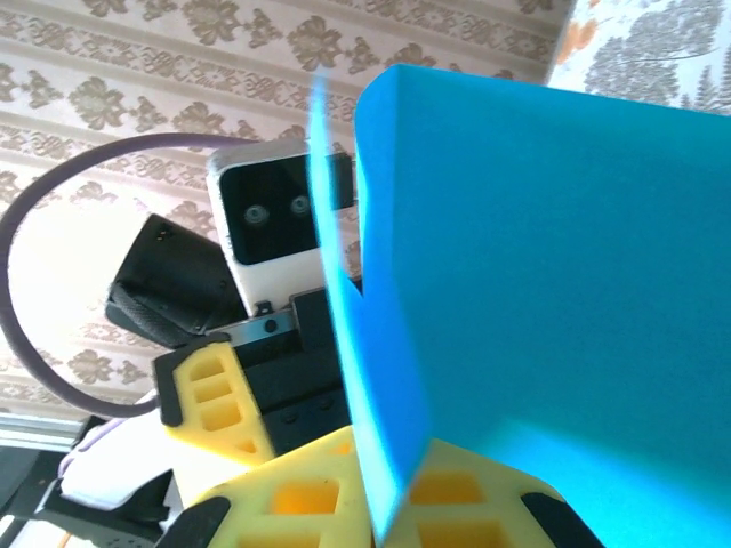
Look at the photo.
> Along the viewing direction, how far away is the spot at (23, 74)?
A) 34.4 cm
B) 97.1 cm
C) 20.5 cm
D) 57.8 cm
D) 57.8 cm
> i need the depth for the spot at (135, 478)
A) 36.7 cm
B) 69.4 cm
A) 36.7 cm
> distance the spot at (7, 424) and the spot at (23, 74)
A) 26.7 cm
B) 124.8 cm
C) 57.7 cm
C) 57.7 cm
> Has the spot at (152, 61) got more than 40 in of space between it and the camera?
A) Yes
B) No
B) No
